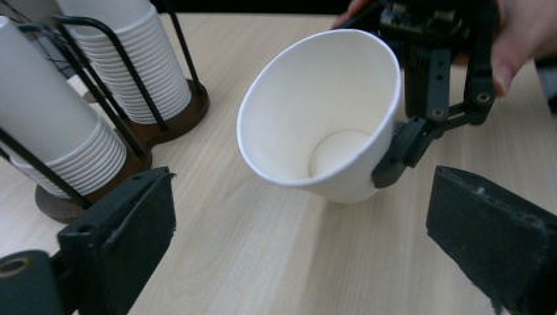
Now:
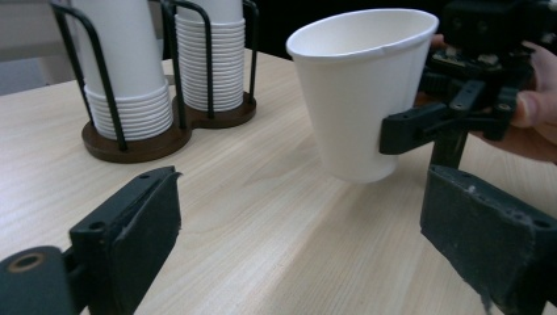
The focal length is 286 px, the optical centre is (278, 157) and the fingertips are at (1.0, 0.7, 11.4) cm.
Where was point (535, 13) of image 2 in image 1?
out of view
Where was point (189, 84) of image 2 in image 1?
[126, 102]
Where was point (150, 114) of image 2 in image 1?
[98, 160]
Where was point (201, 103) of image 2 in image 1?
[147, 116]
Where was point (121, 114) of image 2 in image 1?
[64, 175]
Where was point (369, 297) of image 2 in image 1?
[377, 282]
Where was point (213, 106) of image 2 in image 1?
[161, 116]
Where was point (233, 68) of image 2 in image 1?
[165, 69]
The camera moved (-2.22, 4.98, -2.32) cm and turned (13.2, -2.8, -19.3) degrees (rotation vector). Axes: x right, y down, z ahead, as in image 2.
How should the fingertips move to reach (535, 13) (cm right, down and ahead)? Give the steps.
In image 1: out of view, so can't triangulate
Estimated depth ≈ 17.7 cm
Right of the camera = (x − centre x) × depth ÷ focal length = (535 − 278) × 17.7 ÷ 286 = 15.9 cm
Down from the camera = (y − centre y) × depth ÷ focal length = (13 − 157) × 17.7 ÷ 286 = -8.9 cm
Offset = (right, down, depth) − fingertips = (15.9, -8.9, 17.7) − (1.0, 0.7, 11.4) = (14.9, -9.6, 6.3) cm
Between the fingers? no
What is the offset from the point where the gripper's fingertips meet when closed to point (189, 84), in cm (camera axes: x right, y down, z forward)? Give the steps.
In image 1: (126, 102)
Lens distortion: small
Without the rotation = (126, 102) rotated by (-13.2, 2.8, 19.3) degrees = (163, 126)
Disparity in y = 126 − 84 = 42 px
Pixels from centre = 126 − 157 = -31 px
Depth = (focal length × move down − pixels from centre × move ahead) ÷ disparity = (286 × 4.98 − (-31) × (-2.32)) ÷ 42 = (1424.28 − 71.92) ÷ 42 = 1352.36 ÷ 42 = 32.2 cm
Right of the camera = (x − centre x) × depth ÷ focal length = (189 − 278) × 32.2 ÷ 286 = -10.0 cm
Down from the camera = (y − centre y) × depth ÷ focal length = (84 − 157) × 32.2 ÷ 286 = -8.2 cm
Offset = (right, down, depth) − fingertips = (-10.0, -8.2, 32.2) − (1.0, 0.7, 11.4) = (-11.0, -8.9, 20.8) cm
Between the fingers? no
